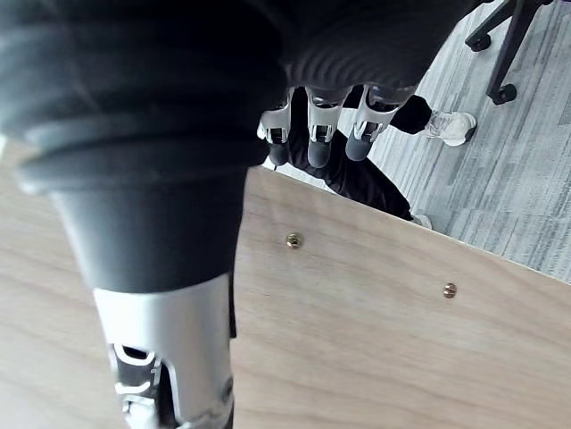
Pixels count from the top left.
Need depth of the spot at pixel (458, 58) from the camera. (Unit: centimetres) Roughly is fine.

About 115 centimetres from the camera.

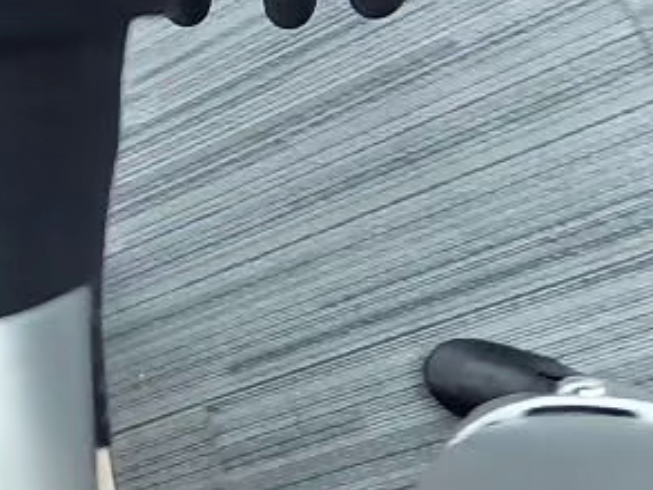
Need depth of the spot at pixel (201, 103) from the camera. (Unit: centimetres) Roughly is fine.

About 74 centimetres from the camera.

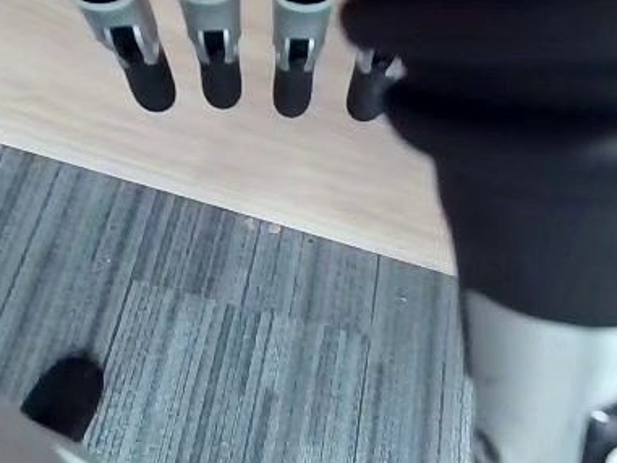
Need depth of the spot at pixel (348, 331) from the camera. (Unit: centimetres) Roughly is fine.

About 66 centimetres from the camera.

